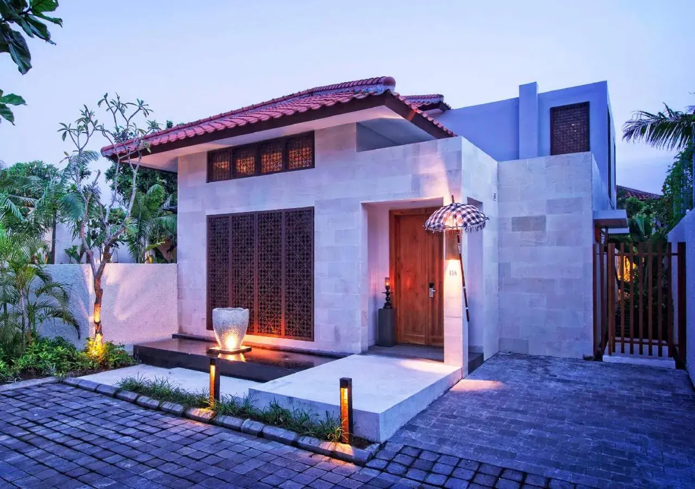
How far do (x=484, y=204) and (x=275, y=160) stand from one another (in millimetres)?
4180

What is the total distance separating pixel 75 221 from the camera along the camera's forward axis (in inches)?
362

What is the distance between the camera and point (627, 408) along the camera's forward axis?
6.06 metres

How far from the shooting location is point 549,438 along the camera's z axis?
5102mm

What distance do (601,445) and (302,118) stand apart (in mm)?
6311

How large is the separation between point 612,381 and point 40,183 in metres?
13.6

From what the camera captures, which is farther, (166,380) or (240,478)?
(166,380)

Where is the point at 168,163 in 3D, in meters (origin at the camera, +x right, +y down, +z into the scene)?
(-4.30, -1.95, 11.28)

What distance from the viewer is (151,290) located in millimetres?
10164

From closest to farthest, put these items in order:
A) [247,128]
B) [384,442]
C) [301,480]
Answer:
[301,480]
[384,442]
[247,128]

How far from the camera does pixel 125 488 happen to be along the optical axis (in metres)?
4.13

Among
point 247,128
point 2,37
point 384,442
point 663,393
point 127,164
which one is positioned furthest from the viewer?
point 127,164

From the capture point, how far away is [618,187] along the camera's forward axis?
24.1m

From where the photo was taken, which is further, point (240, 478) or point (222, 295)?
point (222, 295)

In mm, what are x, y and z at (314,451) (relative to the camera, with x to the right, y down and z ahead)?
(-352, 2179, 4945)

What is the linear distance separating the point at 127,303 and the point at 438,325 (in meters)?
6.36

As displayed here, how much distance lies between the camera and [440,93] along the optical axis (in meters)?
14.2

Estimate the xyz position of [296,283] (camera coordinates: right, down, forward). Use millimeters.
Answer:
(-989, 748, 9039)

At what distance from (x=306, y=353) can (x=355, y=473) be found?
4318 mm

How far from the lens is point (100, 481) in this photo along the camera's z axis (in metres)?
4.29

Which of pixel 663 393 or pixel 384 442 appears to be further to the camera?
pixel 663 393

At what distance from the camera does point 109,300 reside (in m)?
9.38

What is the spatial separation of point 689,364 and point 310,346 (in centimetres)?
631
